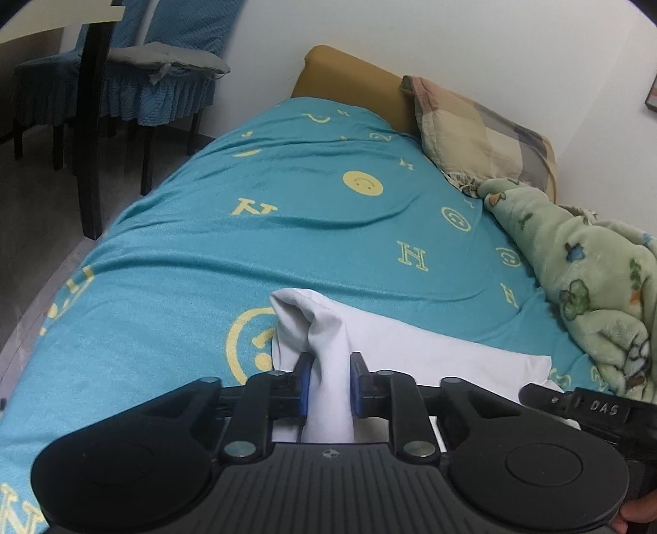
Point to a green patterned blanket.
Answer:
(595, 279)

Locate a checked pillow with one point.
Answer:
(472, 127)

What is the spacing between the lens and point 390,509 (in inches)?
1.66

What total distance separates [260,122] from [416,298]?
17.25 inches

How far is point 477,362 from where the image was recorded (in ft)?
0.688

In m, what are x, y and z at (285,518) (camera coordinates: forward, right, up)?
(0.040, -0.008, -0.039)

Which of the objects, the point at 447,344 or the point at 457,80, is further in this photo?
the point at 457,80

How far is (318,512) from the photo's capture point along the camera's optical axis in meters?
0.042

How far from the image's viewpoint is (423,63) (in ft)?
2.818

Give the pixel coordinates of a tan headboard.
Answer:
(349, 78)

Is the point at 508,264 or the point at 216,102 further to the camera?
the point at 216,102

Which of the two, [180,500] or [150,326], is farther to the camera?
[150,326]

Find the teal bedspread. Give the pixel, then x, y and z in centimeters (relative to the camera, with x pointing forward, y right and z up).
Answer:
(287,229), at (28.6, -4.2, 5.4)

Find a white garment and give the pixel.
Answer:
[410,349]

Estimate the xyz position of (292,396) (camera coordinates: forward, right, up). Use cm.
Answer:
(9.9, -1.3, -3.8)

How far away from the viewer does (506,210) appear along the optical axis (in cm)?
65.4

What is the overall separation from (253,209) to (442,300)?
219mm

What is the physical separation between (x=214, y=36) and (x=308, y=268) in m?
1.114

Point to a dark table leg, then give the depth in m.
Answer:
[93, 136], 0.463 m

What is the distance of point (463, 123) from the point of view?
2.530 ft

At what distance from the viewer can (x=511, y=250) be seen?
62.6 cm

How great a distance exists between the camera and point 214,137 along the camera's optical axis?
1.112 meters

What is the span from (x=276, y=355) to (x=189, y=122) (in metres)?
1.239
